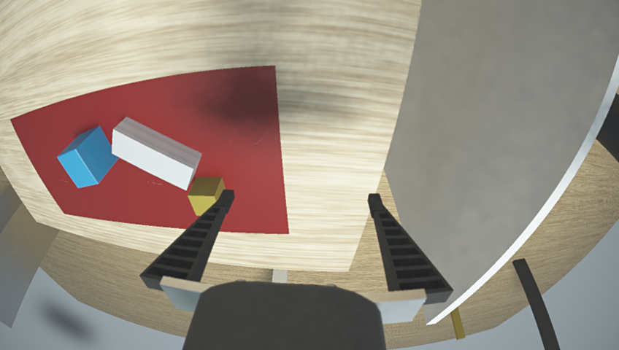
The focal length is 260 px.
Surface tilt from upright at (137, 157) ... 90°
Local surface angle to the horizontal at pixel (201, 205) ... 0°
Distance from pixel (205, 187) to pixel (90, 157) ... 16 centimeters
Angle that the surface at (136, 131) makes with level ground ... 90°
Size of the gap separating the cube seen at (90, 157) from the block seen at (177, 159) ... 3 centimeters
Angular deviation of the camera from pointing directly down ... 40°
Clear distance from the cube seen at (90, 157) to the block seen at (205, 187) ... 12 centimeters
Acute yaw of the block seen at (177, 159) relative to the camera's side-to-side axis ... 32°
